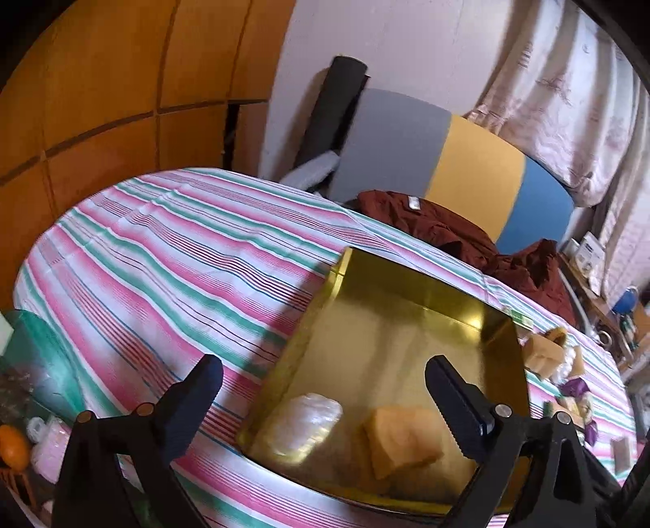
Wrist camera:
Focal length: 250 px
Question: How much distance separates the camera from point (503, 379)? Report lengths in centimeters. Use a full sentence.
Answer: The depth at point (503, 379) is 25.5 cm.

Question: What is the distance between the camera and point (447, 263)? Report lengths in centimeters. Use a full sentence.
Answer: Measured from the camera, point (447, 263) is 46.1 cm away.

Question: Which is the closer of the two, point (399, 127) or point (529, 302)? Use a full sentence.
Answer: Between point (399, 127) and point (529, 302), the one closer to the camera is point (529, 302).

Question: point (308, 437) vs point (121, 195), which is further away
Use a full sentence.
Answer: Between point (308, 437) and point (121, 195), the object deeper in the scene is point (121, 195).

Question: the depth at point (321, 413)? Report lengths in centimeters. Use a full sentence.
Answer: In camera coordinates, point (321, 413) has a depth of 17.5 cm.

Question: In three-dimensional space, how far apart are point (529, 302) and point (121, 195)? Report lengths in centimeters. Use a full sentence.
Answer: Between point (529, 302) and point (121, 195), the distance is 99.7 cm.

